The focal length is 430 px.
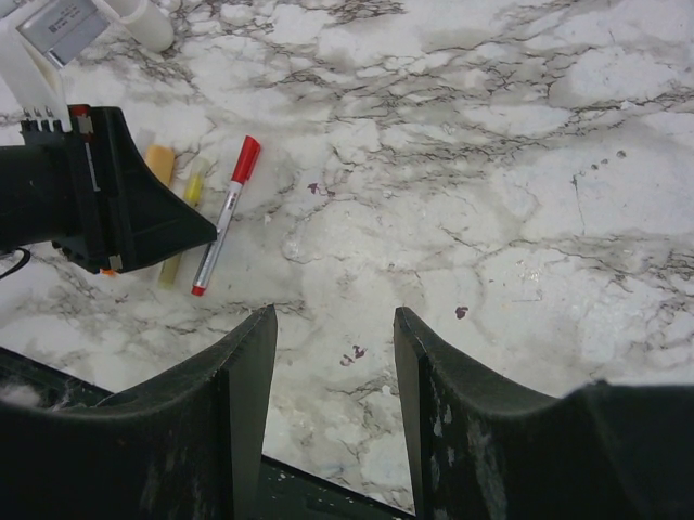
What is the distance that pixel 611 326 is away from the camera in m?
0.272

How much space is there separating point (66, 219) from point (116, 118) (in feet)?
0.212

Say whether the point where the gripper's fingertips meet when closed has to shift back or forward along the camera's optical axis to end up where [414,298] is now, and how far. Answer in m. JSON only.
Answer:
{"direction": "forward", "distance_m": 0.159}

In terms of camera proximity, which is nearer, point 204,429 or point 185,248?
point 204,429

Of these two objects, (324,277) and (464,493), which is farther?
(324,277)

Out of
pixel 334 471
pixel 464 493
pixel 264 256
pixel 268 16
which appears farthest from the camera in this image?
pixel 268 16

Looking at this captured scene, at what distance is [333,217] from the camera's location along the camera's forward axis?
337 mm

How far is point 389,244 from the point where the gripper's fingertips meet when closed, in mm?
179

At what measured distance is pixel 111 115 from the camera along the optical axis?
240 mm

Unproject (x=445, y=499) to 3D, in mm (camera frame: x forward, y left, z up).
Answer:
(73, -16, -41)

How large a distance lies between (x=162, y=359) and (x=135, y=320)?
45mm

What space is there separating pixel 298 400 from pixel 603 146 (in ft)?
0.932

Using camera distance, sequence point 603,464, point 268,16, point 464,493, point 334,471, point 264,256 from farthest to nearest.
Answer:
point 268,16, point 264,256, point 334,471, point 464,493, point 603,464

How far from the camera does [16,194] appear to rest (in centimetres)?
22.0

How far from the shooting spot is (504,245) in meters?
0.299

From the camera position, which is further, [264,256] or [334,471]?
[264,256]

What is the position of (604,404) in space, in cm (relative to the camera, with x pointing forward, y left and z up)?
(3.3, -2.0, -1.1)

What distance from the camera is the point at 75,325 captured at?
38.3 centimetres

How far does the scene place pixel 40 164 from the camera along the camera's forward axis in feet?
0.752

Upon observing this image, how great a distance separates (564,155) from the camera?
0.985ft

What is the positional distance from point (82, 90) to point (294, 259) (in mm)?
311

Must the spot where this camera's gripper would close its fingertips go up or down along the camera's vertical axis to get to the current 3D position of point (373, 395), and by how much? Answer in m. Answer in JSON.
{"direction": "down", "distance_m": 0.075}

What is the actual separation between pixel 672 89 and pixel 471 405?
0.337m

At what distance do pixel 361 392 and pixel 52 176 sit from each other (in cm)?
23.5

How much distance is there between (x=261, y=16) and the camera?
396 millimetres

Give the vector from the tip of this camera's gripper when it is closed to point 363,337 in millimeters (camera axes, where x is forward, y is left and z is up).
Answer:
(163, -16, -35)

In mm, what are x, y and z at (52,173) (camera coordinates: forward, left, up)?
(232, 165, 49)
